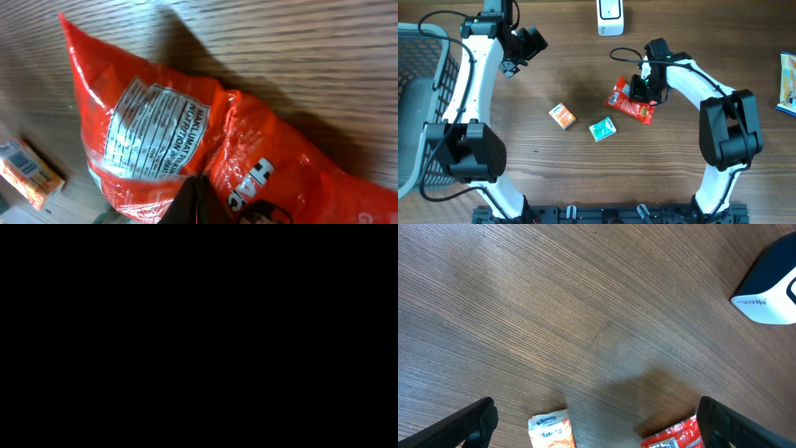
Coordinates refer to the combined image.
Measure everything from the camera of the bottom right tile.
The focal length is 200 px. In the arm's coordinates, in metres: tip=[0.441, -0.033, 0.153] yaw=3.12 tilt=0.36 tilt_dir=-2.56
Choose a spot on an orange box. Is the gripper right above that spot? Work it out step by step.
Orange box: pixel (550, 429)
Spot straight below the gripper: (557, 331)
Offset right in the image: about -0.015 m
Offset up in the image: about -0.117 m
Image right, in the arm's axes = (cos(yaw), sin(yaw)) = (cos(3.12), sin(3.12)) = (-1.000, 0.022)
Image up, in the arm's axes = (-sin(yaw), cos(yaw)) = (-0.022, -1.000)
Move = offset right * image right + offset up * image up = -0.015 * (-1.000, 0.022) + (-0.117) * (-0.022, -1.000) = (0.018, 0.117) m
New position = tip + move = (0.441, -0.033) + (0.018, 0.117) = (0.459, 0.084) m
Distance to move = sqrt(0.018^2 + 0.117^2) = 0.118 m
Lined up (within 0.02 m)? 0.118 >= 0.02, so no
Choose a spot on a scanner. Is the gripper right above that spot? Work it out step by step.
Scanner: pixel (771, 293)
Spot straight below the gripper: (557, 331)
Offset right in the image: about 0.270 m
Offset up in the image: about 0.048 m
Image right, in the arm's axes = (cos(yaw), sin(yaw)) = (cos(3.12), sin(3.12)) = (-1.000, 0.022)
Image up, in the arm's axes = (-sin(yaw), cos(yaw)) = (-0.022, -1.000)
Move = offset right * image right + offset up * image up = 0.270 * (-1.000, 0.022) + 0.048 * (-0.022, -1.000) = (-0.271, -0.042) m
New position = tip + move = (0.441, -0.033) + (-0.271, -0.042) = (0.170, -0.075) m
Distance to move = sqrt((-0.271)^2 + (-0.042)^2) = 0.274 m
Lined up (within 0.02 m)? 0.274 >= 0.02, so no
